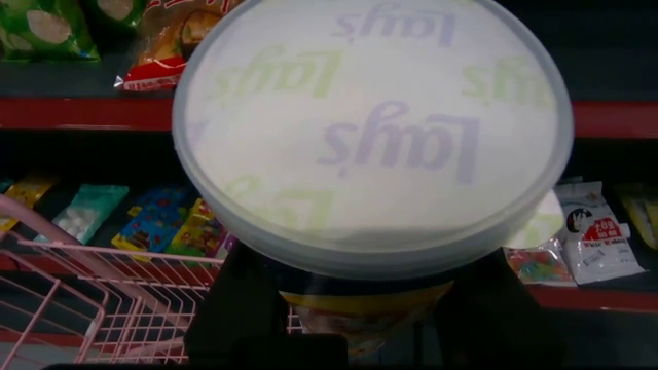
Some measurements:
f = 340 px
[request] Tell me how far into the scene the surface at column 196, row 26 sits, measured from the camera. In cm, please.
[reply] About 42.0 cm.
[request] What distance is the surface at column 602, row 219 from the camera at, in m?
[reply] About 0.703 m.
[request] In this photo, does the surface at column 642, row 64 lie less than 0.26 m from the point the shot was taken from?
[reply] No.
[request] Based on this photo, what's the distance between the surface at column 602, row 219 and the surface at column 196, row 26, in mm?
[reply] About 842 mm.
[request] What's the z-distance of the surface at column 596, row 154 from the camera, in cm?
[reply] About 79.4 cm.
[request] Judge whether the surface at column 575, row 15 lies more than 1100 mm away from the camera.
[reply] No.
